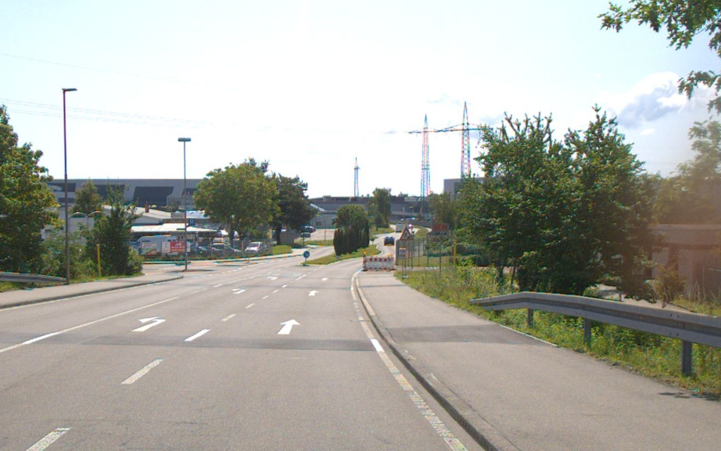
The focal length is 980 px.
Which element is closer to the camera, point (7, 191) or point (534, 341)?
point (534, 341)

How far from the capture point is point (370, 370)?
43.5 ft

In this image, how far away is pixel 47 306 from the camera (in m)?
27.6

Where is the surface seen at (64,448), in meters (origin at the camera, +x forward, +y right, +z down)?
(7.40, -2.30, 1.65)

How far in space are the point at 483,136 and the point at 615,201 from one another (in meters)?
13.9

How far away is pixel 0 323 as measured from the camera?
20714 millimetres

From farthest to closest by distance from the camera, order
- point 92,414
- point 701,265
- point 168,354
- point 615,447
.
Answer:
point 701,265
point 168,354
point 92,414
point 615,447

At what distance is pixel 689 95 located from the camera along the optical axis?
13704 mm

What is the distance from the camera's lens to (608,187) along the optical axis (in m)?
28.6

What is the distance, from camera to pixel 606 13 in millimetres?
13107

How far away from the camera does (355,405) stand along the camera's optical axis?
10093 mm

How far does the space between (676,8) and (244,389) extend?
697 cm

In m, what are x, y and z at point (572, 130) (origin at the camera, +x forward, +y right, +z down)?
(39.79, 8.37, -3.57)

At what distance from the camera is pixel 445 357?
14.1 m

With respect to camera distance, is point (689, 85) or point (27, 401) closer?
point (27, 401)

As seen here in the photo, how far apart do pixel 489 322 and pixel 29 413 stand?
13032 millimetres

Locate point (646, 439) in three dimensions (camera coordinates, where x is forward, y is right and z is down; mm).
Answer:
(7696, 2204, 1579)

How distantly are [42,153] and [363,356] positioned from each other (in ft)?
97.6

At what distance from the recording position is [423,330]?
62.1 ft

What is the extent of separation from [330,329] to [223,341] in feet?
13.5

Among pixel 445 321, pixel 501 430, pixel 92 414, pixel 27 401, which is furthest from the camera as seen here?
pixel 445 321

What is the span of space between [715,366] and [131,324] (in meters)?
13.1

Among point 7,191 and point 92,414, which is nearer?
point 92,414
